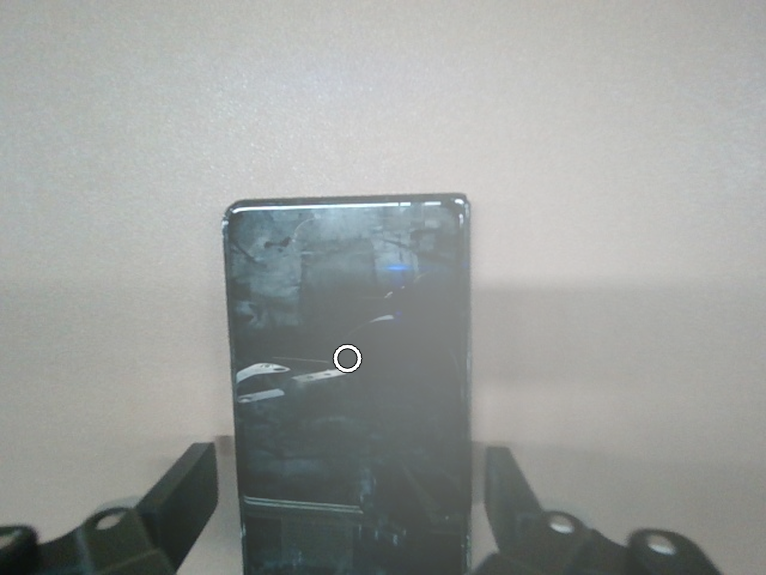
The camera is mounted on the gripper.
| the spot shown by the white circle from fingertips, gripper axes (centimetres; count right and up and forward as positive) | -0.1, 4.3, -2.5 |
